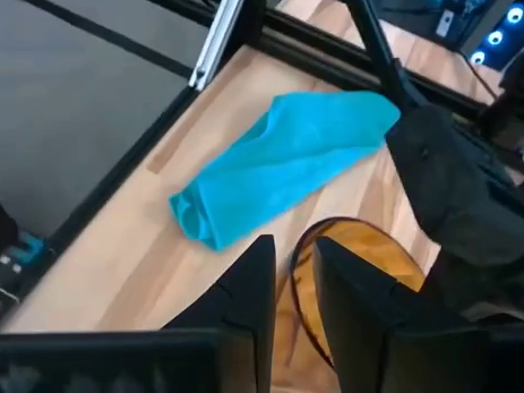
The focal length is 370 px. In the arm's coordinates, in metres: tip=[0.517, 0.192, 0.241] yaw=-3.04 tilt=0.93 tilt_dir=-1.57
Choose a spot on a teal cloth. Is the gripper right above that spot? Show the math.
Teal cloth: pixel (320, 130)
Going straight down, the gripper lands at: (241, 365)
Offset right in the image ≈ 0.082 m
Offset up in the image ≈ 0.251 m
Image right, in the arm's axes = (cos(yaw), sin(yaw)) = (cos(-3.04), sin(-3.04)) = (-0.995, -0.101)
Image up, in the arm's axes = (-sin(yaw), cos(yaw)) = (0.101, -0.995)
Move = offset right × image right + offset up × image up = 0.082 × (-0.995, -0.101) + 0.251 × (0.101, -0.995) = (-0.056, -0.258) m
Goal = tip + move = (0.517, 0.192) + (-0.056, -0.258) = (0.461, -0.066) m
Length of the move = √((-0.056)² + (-0.258)²) = 0.264 m
Lined up (within 0.02 m)? 0.264 ≥ 0.02, so no
